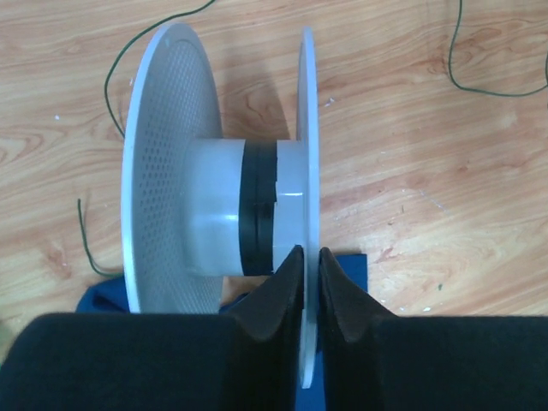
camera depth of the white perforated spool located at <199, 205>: 0.176m
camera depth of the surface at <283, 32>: 0.317m
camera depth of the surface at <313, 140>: 0.127m
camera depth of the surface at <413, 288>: 0.344m
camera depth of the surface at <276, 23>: 0.316m
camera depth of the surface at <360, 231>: 0.336m
